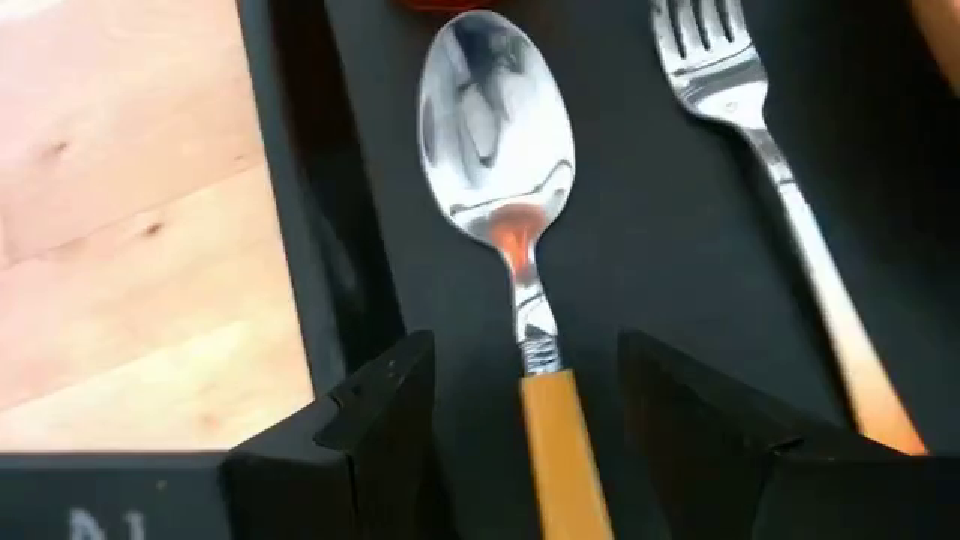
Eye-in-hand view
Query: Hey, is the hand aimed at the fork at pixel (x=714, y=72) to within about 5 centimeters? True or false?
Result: false
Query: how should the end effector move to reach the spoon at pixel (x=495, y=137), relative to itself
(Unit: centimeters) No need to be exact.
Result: 1 centimeter to the left, 4 centimeters up, 6 centimeters forward
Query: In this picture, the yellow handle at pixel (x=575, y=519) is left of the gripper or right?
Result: right
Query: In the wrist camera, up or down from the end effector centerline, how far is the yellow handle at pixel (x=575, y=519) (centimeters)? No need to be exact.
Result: 4 centimeters down
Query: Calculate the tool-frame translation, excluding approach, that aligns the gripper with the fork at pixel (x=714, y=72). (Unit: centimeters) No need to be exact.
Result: 6 centimeters right, 6 centimeters up
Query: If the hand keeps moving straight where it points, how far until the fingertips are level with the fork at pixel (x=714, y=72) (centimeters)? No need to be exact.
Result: about 6 centimeters
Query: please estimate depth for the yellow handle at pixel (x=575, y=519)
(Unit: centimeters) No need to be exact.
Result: about 12 centimeters
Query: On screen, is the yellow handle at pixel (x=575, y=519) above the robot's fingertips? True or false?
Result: false
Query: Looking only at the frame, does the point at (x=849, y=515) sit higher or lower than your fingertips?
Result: lower
